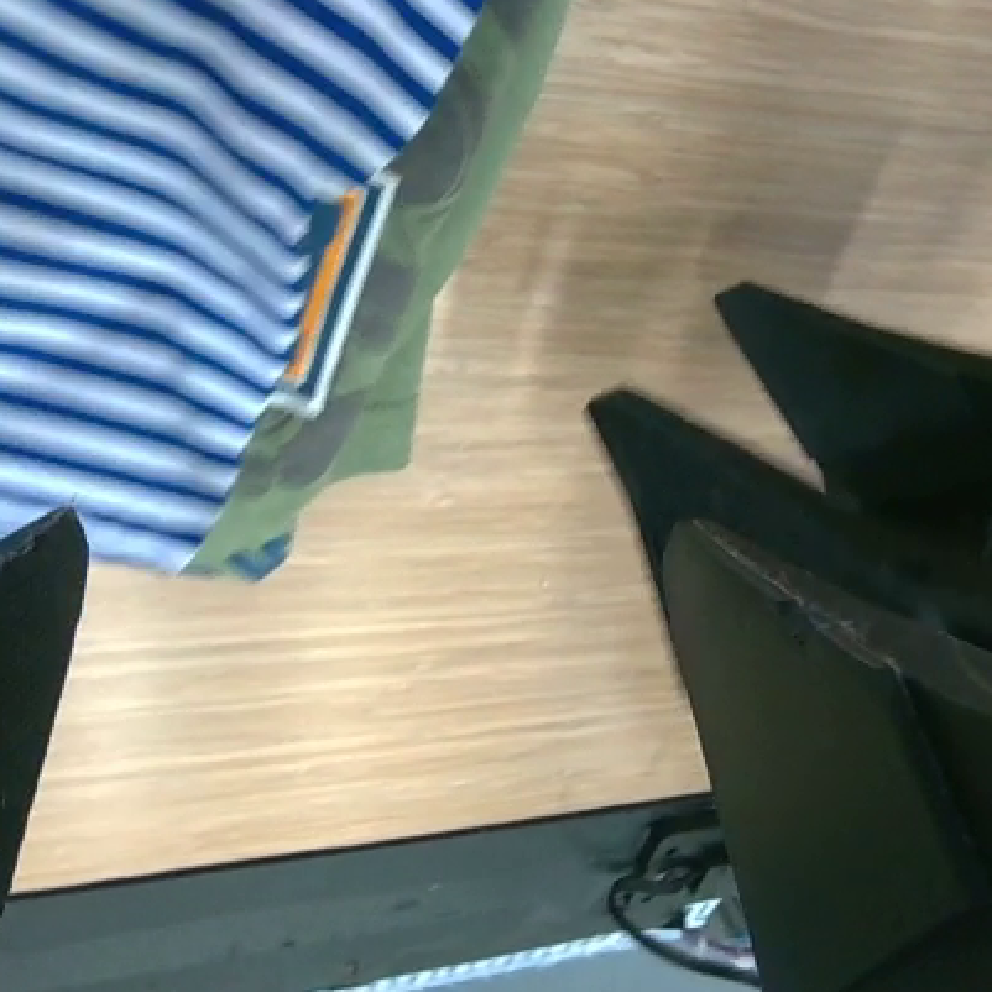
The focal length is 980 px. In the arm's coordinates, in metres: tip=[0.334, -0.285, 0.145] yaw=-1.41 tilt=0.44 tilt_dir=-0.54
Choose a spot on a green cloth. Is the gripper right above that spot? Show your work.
Green cloth: pixel (448, 166)
Spot straight below the gripper: (281, 319)
Offset right in the image ≈ 0.042 m
Offset up in the image ≈ 0.028 m
Image right, in the arm's axes = (cos(yaw), sin(yaw)) = (cos(-1.41), sin(-1.41)) = (0.160, -0.987)
Image up, in the arm's axes = (-sin(yaw), cos(yaw)) = (0.987, 0.160)
Move = offset right * image right + offset up * image up = 0.042 * (0.160, -0.987) + 0.028 * (0.987, 0.160) = (0.034, -0.037) m
Target = tip + move = (0.334, -0.285) + (0.034, -0.037) = (0.368, -0.322) m
Length of the move = sqrt(0.034^2 + (-0.037)^2) = 0.050 m
Lined up (within 0.02 m)? 0.050 >= 0.02, so no
